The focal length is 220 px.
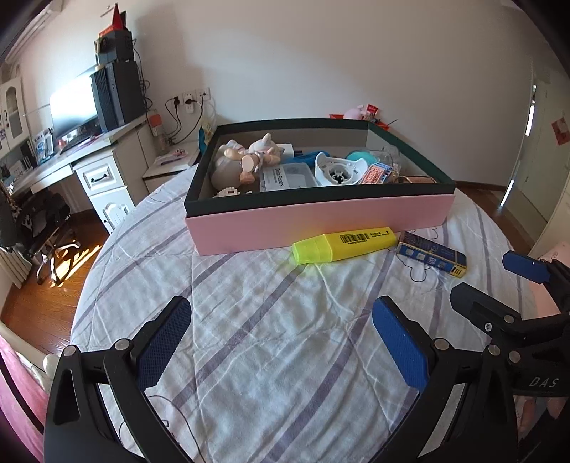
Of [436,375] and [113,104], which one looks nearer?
[436,375]

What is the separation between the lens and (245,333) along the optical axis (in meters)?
0.14

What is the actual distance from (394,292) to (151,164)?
1.31 metres

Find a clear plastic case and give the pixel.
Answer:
(289, 176)

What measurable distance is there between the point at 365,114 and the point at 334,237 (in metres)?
1.31

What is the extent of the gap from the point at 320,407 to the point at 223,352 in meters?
0.07

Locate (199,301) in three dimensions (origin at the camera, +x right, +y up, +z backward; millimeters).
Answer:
(-64, -53, -160)

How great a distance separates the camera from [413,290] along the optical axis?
0.16m

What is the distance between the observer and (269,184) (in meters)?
0.22

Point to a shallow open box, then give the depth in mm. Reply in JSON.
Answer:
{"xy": [321, 221], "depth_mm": 189}

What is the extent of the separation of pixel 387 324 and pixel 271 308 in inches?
3.52

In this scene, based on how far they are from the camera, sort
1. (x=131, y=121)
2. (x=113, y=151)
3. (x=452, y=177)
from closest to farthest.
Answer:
(x=113, y=151) < (x=131, y=121) < (x=452, y=177)

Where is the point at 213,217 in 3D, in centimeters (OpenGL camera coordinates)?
(-5.3, 1.4, -17.1)

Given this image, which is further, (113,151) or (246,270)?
(113,151)

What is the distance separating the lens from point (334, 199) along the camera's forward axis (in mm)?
178

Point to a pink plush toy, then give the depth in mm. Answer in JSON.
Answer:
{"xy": [249, 157], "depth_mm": 213}

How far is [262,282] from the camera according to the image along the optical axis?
17.3 cm

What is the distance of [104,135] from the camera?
0.75m

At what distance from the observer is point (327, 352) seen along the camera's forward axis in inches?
5.07

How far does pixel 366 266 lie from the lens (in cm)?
18.2
